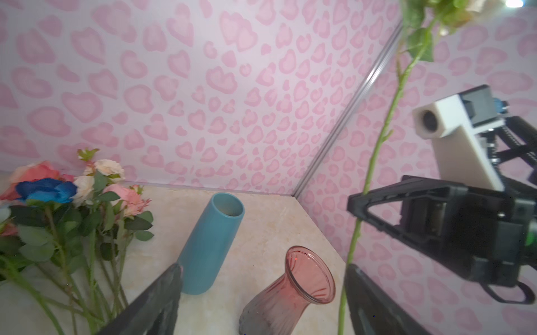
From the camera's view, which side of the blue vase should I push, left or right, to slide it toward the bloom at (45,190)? right
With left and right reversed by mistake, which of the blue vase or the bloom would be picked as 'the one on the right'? the bloom
